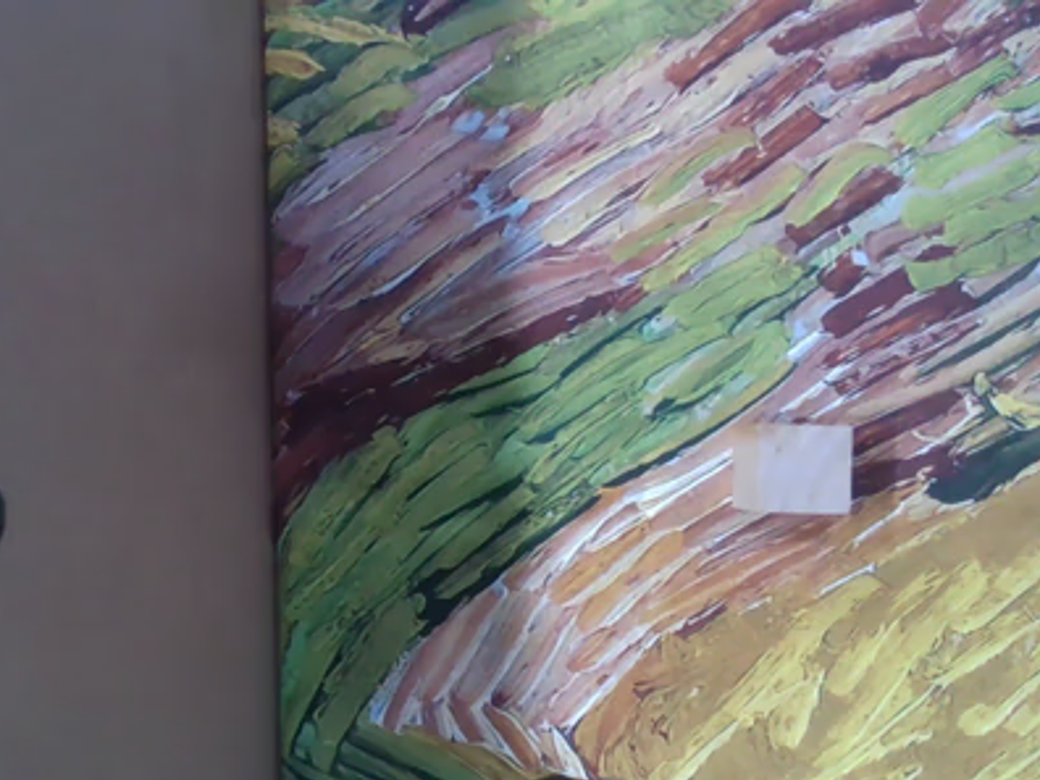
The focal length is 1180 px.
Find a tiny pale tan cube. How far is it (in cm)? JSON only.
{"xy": [791, 458], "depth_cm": 39.7}
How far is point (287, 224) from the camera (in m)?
0.420
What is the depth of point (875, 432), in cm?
42.8
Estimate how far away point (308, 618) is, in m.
0.420
